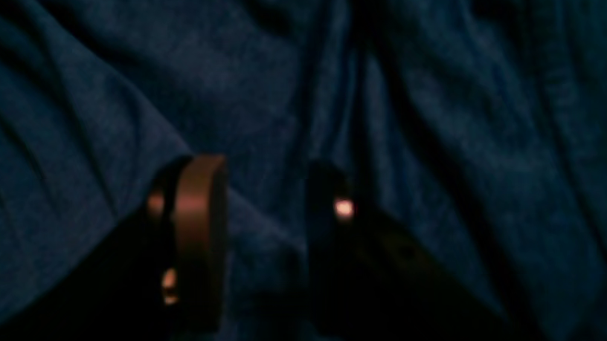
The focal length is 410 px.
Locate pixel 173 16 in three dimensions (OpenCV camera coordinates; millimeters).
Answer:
(-55, -64, 173)

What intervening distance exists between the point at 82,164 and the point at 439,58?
0.146 metres

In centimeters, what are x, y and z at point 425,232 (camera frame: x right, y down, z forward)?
(3.8, 2.0, 13.3)

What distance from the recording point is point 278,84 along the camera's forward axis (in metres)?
0.155

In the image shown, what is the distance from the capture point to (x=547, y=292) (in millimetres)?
120

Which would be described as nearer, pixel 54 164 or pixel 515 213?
pixel 515 213

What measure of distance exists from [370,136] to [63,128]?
0.136 m

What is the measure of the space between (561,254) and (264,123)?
10.2 centimetres

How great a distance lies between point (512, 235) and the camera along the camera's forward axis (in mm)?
123

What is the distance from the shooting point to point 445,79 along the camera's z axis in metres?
0.133

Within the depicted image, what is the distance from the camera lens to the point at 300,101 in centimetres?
15.1

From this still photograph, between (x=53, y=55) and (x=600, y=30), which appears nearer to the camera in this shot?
(x=600, y=30)

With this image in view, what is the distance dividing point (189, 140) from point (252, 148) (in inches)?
1.08

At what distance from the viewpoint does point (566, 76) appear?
0.130 metres

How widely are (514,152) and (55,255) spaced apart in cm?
18.0

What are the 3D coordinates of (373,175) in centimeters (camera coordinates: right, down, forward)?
(2.2, 0.2, 13.8)

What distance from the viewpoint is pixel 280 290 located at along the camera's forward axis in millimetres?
136

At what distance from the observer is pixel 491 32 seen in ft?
0.448

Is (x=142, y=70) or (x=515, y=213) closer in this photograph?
(x=515, y=213)

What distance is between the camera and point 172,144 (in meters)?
0.159

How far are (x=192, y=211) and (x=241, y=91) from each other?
8.8cm
